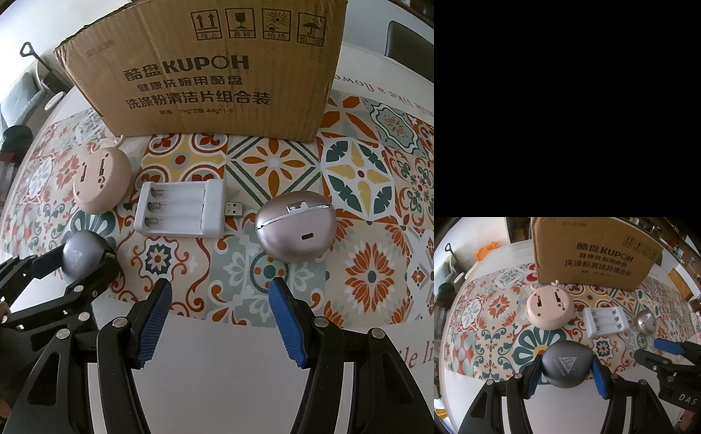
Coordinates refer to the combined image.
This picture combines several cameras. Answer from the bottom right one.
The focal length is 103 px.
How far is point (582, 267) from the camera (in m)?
0.155
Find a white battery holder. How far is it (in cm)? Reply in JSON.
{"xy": [605, 321], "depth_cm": 16.0}
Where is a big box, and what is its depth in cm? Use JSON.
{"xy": [594, 251], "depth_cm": 12.1}
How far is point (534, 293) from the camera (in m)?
0.139
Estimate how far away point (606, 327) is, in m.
0.156
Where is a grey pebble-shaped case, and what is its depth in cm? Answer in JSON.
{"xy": [567, 365], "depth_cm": 9.7}
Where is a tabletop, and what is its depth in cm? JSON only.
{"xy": [567, 410], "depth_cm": 11.1}
